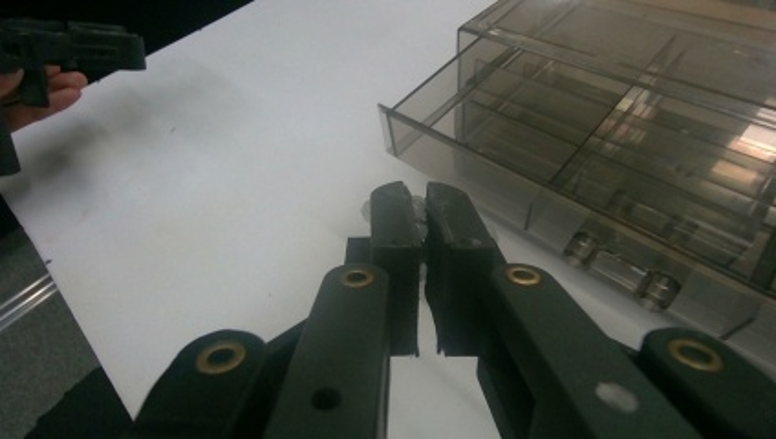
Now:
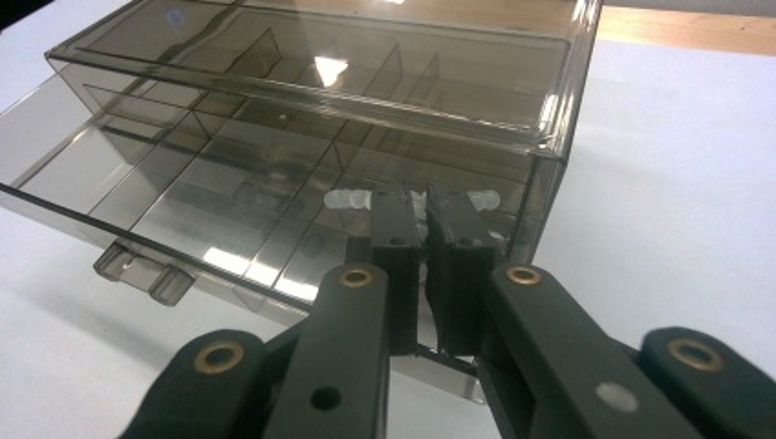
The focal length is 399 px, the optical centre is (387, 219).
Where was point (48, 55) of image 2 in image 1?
[461, 27]
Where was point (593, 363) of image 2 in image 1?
on the gripper
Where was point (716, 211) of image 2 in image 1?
out of view
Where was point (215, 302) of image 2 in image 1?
hidden
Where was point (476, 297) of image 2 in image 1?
on the gripper
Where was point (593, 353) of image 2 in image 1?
on the gripper
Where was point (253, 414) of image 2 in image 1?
on the gripper
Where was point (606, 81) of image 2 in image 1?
out of view
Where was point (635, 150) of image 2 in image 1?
out of view
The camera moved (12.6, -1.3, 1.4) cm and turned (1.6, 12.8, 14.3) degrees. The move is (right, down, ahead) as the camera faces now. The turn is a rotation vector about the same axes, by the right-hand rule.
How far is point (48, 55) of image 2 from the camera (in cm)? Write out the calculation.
In image 1: (461, 27)
Lens distortion: small
With the camera's turn undone = (461, 27) rotated by (-1.6, -12.8, -14.3) degrees = (324, 40)
Shift in x = 324 − 48 = 276 px
Pixels from centre = 324 − 387 = -63 px
Depth = (focal length × move right − pixels from centre × move ahead) ÷ shift = (399 × 12.6 − (-63) × 1.4) ÷ 276 = (5027.4 − (-88.2)) ÷ 276 = 5115.6 ÷ 276 = 18.5 cm
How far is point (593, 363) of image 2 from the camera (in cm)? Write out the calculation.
In image 1: it moves with the camera, so can't triangulate
Estimated depth ≈ 5.3 cm
